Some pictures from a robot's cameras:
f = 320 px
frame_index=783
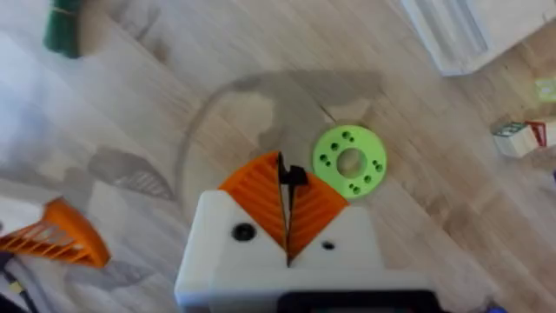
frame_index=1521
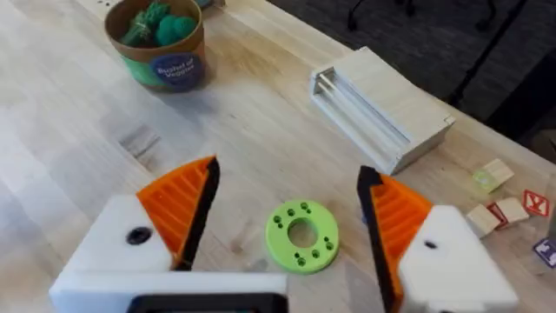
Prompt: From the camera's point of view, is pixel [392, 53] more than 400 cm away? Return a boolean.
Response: false

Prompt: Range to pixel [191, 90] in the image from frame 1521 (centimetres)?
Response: 51.8 cm

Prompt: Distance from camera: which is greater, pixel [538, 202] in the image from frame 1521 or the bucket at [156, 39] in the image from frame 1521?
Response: the bucket at [156, 39] in the image from frame 1521

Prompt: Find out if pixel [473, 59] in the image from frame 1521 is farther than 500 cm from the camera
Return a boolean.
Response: false

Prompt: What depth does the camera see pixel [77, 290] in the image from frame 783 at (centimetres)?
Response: 40.5 cm

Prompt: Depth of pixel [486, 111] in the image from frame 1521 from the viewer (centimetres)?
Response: 170.3 cm

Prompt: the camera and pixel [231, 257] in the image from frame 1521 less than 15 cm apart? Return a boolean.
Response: false

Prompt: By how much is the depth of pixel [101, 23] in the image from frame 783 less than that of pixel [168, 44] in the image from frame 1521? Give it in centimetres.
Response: 11.2 cm

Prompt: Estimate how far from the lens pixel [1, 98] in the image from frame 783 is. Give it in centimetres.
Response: 35.3 cm

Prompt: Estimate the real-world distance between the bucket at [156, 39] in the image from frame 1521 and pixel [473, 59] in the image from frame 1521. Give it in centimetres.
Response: 200.2 cm

